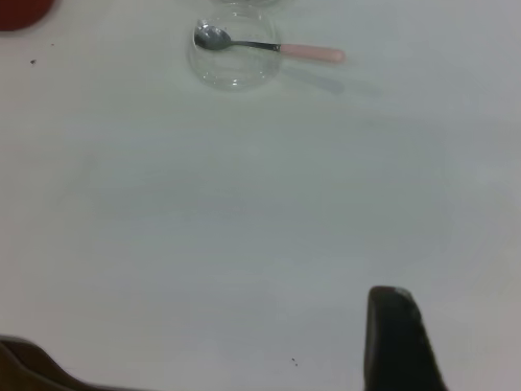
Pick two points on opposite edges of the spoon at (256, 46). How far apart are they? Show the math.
Actual span ~ 12.7 cm
Endpoints: (194, 33), (332, 62)
Span in the image = sqrt((332 - 194)**2 + (62 - 33)**2) = 141 px
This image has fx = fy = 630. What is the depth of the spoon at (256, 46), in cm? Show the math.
Distance from the camera = focal length * actual span / span in the image = 630 * 12.7 / 141 = 56.7 cm
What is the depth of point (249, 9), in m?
0.59
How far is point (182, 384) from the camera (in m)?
0.44
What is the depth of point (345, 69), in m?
0.56
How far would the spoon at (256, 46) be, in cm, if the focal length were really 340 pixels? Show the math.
Distance from the camera = focal length * actual span / span in the image = 340 * 12.7 / 141 = 30.6 cm
